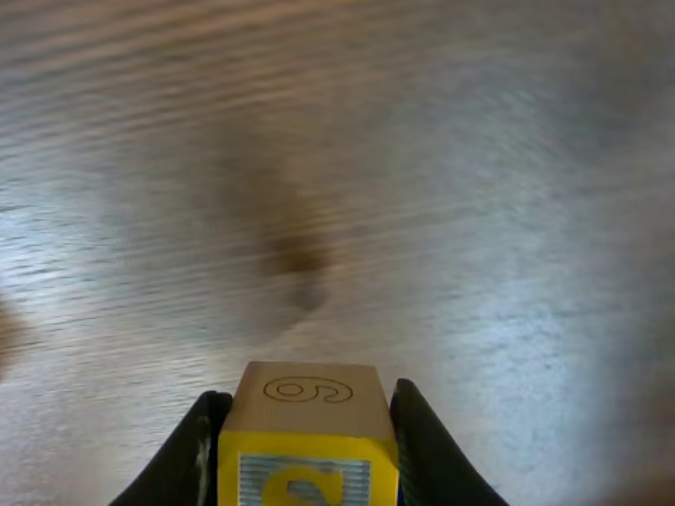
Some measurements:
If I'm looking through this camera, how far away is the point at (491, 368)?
133mm
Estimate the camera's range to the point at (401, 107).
75mm
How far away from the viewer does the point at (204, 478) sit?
64mm
